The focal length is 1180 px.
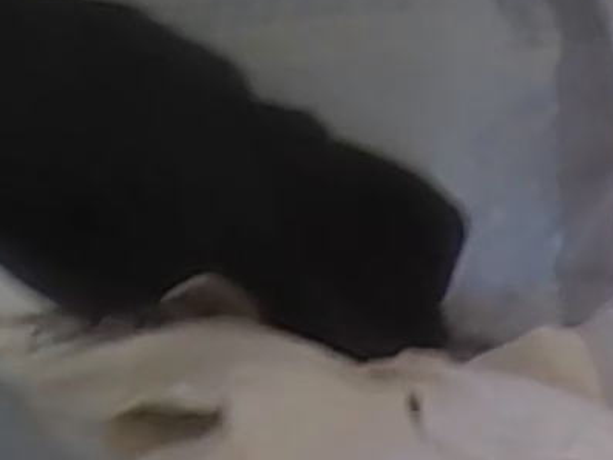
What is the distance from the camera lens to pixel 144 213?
2.030 ft

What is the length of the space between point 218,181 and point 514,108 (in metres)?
0.231

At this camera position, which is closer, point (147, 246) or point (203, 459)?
point (203, 459)

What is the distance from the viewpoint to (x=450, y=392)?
22.11 inches

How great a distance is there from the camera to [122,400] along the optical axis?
1.824 feet

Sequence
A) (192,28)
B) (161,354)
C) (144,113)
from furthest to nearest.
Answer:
(192,28), (144,113), (161,354)

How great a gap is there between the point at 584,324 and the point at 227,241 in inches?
8.40

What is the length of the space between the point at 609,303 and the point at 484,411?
0.175 metres

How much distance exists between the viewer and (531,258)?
2.291 ft

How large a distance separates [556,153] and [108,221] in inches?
11.70

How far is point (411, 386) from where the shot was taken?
1.837 ft

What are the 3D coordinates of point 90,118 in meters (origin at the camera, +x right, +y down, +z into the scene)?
(-0.114, -0.059, 0.618)

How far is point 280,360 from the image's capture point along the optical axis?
544 millimetres

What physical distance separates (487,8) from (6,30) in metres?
0.347

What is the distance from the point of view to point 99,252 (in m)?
0.612

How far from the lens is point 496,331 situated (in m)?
0.665

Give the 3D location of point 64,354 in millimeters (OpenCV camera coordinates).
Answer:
(-125, 64, 601)

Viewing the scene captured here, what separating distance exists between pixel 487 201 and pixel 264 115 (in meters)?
0.154

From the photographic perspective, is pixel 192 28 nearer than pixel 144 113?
No

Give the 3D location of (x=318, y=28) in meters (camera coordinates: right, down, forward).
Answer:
(0.007, -0.127, 0.754)

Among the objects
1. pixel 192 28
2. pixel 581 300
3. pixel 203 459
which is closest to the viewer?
pixel 203 459

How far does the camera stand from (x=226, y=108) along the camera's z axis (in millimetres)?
625

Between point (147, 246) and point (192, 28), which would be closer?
point (147, 246)
